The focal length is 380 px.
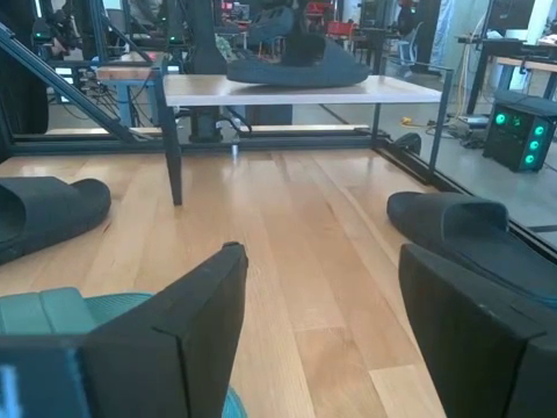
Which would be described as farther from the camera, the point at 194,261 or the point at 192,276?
the point at 194,261

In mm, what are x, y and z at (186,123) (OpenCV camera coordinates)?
(-182, -168, 748)

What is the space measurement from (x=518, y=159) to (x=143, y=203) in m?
3.252

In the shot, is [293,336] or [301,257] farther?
[301,257]

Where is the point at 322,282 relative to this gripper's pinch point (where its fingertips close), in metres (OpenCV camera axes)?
(0.031, 0.055, 0.268)

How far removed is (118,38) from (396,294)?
199.6 centimetres

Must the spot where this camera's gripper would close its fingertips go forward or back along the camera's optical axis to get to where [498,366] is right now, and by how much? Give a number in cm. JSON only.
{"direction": "back", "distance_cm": 4.5}

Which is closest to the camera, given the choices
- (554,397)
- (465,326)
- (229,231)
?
(554,397)

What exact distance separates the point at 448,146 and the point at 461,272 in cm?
380.2

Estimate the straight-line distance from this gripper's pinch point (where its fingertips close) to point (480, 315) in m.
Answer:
0.047

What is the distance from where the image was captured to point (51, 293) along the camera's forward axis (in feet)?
0.871

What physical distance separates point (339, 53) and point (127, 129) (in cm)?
41.1

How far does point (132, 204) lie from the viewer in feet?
1.706

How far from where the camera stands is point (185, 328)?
63mm

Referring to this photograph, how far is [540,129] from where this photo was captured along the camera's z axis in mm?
2854

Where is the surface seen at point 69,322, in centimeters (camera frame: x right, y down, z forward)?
(-13.6, 7.4, 24.7)

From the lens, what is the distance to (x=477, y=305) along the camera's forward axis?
7.0 centimetres

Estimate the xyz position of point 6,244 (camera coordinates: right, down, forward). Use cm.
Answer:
(-27.9, 3.6, 38.9)

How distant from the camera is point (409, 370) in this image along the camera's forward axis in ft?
0.930

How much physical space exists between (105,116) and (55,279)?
1.304ft

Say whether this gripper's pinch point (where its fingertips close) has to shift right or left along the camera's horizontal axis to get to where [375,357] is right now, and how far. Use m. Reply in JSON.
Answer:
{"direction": "right", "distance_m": 0.064}

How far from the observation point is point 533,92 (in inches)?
132.37

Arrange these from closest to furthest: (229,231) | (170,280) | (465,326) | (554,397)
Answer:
(554,397), (465,326), (170,280), (229,231)

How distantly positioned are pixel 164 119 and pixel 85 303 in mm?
286

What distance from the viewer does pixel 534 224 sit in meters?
2.209

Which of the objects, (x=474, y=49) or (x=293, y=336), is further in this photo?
(x=474, y=49)

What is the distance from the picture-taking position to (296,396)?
0.263 metres
